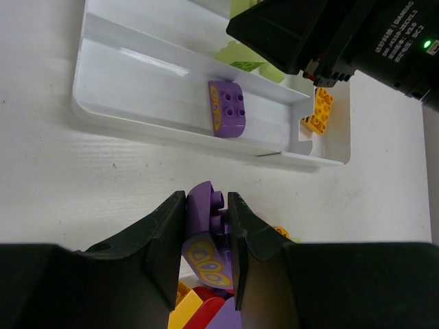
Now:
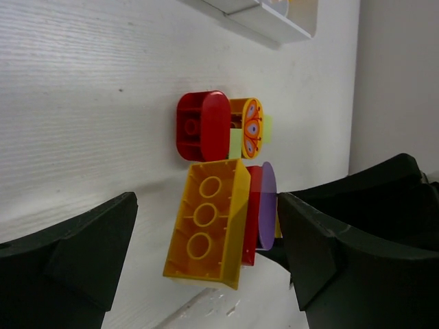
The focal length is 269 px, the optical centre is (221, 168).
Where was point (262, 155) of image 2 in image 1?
hidden
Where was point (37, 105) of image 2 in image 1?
hidden
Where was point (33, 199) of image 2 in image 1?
hidden
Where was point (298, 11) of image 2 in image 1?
[332, 140]
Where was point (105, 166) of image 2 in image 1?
hidden
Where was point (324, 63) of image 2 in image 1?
[377, 173]
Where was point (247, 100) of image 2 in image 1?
[271, 229]
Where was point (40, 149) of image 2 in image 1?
hidden
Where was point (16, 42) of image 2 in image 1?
[94, 206]
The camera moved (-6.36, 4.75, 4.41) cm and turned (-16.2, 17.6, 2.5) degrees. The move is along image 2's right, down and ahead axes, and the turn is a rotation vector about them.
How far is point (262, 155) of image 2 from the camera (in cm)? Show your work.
In image 1: hidden, so can't triangulate
Depth ≈ 35.8 cm
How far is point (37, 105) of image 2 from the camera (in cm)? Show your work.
In image 1: hidden, so can't triangulate
Depth ≈ 15.6 cm
